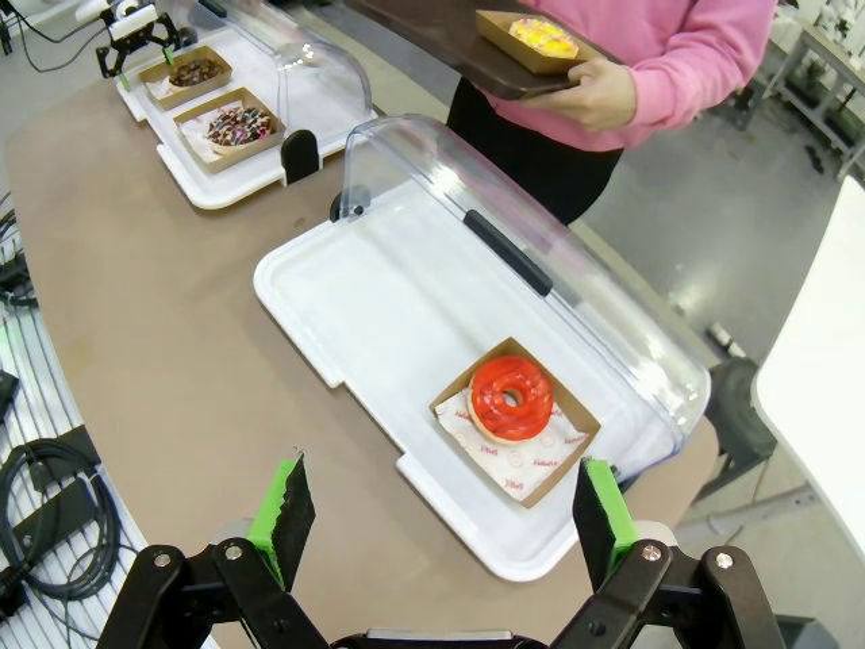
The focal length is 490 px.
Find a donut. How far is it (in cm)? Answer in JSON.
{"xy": [508, 388], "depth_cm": 50.2}
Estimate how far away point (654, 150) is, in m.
2.38
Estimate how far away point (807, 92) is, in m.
3.14
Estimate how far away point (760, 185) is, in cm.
248.7
